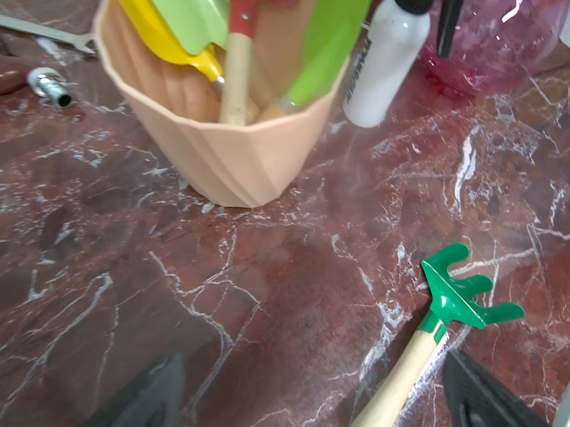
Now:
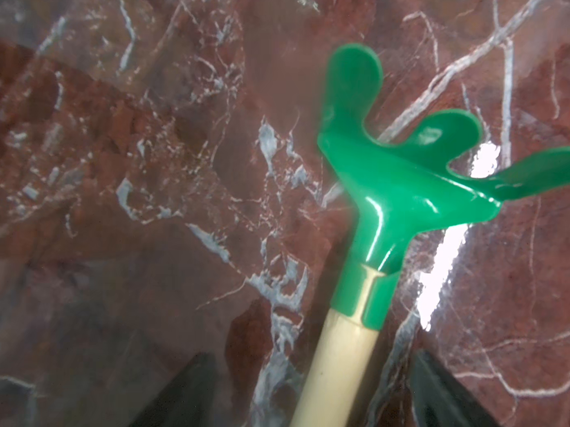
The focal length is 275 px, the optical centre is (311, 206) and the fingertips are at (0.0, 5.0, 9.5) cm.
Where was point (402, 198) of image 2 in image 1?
[449, 303]
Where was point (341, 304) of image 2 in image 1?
[425, 328]
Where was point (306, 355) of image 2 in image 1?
[394, 350]
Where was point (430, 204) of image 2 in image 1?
[459, 311]
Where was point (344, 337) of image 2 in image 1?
[426, 340]
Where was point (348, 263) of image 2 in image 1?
[430, 314]
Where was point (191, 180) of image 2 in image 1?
[365, 249]
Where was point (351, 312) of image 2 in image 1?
[431, 332]
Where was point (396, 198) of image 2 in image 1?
[447, 302]
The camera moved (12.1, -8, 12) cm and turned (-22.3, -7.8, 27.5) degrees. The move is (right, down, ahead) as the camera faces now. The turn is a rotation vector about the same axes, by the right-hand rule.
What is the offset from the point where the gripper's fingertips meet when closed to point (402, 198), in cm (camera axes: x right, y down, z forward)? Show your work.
In image 1: (449, 303)
Lens distortion: small
With the camera's turn undone = (449, 303) rotated by (22.3, 7.8, -27.5) degrees = (503, 111)
Parallax in x = 503 - 402 = 101 px
Pixels from centre = 503 - 311 = 192 px
Depth = (focal length × move right - pixels from centre × move ahead) / parallax = (275 × 12.1 - 192 × 12) / 101 = (3327.5 - 2304) / 101 = 1023.5 / 101 = 10.1 cm
Right of the camera = (x - centre x) × depth / focal length = (402 - 311) × 10.1 / 275 = 3.3 cm
Down from the camera = (y - centre y) × depth / focal length = (198 - 206) × 10.1 / 275 = -0.3 cm
Offset = (right, down, depth) - fingertips = (3.3, -0.3, 10.1) - (0.0, 5.0, 9.5) = (3.3, -5.3, 0.6) cm
Between the fingers? no
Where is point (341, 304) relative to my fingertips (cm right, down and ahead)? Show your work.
In image 1: (425, 328)
Lens distortion: small
With the camera's turn undone = (425, 328) rotated by (22.3, 7.8, -27.5) degrees = (484, 147)
Parallax in y = 147 - 304 = -157 px
Pixels from centre = 147 - 206 = -59 px
Depth = (focal length × move down - pixels from centre × move ahead) / parallax = (275 × (-8) - (-59) × 12) / (-157) = (-2200 - (-708)) / (-157) = -1492 / (-157) = 9.5 cm
Right of the camera ≈ 1.0 cm
Down from the camera ≈ 3.2 cm
Offset = (right, down, depth) - fingertips = (1.0, 3.2, 9.5) - (0.0, 5.0, 9.5) = (1.0, -1.8, 0.0) cm
Between the fingers? maybe
